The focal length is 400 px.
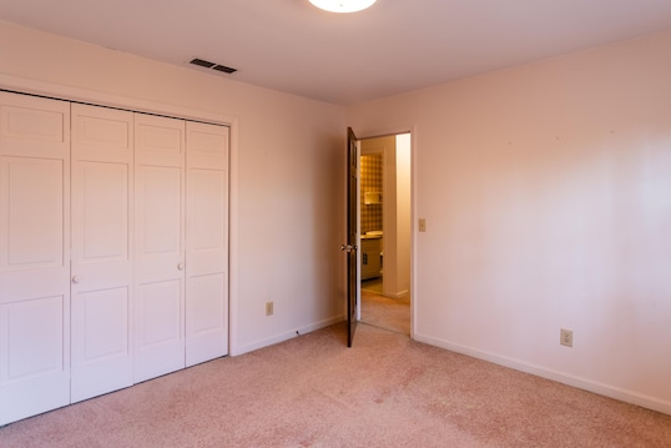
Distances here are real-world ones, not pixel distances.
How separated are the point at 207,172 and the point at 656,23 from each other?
324 centimetres

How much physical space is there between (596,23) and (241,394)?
10.7 ft

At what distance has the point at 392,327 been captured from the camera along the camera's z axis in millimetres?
4235

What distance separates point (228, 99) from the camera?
340cm

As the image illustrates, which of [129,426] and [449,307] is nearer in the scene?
[129,426]

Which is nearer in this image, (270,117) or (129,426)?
(129,426)

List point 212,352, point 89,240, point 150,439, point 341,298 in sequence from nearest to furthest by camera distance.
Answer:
point 150,439 → point 89,240 → point 212,352 → point 341,298

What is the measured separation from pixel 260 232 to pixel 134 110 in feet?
4.56

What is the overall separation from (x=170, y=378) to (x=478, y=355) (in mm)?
2440

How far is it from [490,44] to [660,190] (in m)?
1.41

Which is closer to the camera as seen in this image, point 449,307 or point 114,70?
point 114,70

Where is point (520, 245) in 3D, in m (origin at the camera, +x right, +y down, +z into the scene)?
(1.44, 0.16, 3.05)

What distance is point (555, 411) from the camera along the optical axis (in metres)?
2.48

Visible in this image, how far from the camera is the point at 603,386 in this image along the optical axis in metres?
2.66

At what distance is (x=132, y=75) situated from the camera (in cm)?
287

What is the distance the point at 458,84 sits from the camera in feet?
11.0

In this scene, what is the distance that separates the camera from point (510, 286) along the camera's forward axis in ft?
10.2

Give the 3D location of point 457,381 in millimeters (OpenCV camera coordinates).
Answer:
(899, 1151, 2940)

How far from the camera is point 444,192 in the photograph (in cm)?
351

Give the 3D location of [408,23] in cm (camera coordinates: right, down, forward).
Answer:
(43, -118, 229)

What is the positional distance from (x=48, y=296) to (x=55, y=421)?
29.2 inches

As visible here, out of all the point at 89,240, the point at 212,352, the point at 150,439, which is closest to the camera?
the point at 150,439

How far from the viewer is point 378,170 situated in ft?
23.6
